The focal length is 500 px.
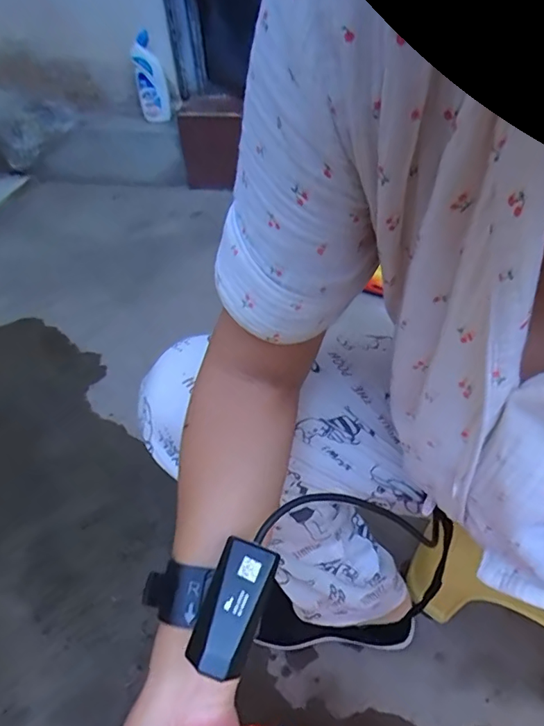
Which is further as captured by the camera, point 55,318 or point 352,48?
point 55,318

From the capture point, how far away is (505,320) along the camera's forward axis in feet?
0.66

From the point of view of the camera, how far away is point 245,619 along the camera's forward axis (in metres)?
0.27

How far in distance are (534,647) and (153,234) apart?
1213mm

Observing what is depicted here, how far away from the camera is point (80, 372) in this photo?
0.99 m

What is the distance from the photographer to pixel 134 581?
2.342 ft

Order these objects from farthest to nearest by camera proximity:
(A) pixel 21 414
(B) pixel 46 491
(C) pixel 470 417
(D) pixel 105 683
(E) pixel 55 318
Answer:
(E) pixel 55 318, (A) pixel 21 414, (B) pixel 46 491, (D) pixel 105 683, (C) pixel 470 417

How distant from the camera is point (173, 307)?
3.867ft

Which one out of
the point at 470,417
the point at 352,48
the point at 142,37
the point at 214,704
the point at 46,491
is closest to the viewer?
the point at 352,48

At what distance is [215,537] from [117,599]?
1.543 ft

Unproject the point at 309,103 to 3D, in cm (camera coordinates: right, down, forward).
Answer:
(1.6, -11.0, 21.1)

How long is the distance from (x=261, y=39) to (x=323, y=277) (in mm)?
114

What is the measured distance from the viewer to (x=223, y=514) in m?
0.33

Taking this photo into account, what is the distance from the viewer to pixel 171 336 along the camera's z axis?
1140mm

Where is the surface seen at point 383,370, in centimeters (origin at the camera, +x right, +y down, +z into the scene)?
(9.9, 0.7, 44.5)

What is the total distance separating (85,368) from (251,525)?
0.76 meters

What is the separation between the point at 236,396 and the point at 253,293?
0.09 metres

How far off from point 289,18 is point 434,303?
139 mm

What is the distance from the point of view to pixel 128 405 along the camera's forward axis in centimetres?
95.8

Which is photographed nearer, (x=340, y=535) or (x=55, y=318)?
(x=340, y=535)

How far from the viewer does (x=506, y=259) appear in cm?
18.5

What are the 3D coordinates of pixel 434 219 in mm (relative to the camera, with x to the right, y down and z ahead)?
(71, -63, 219)
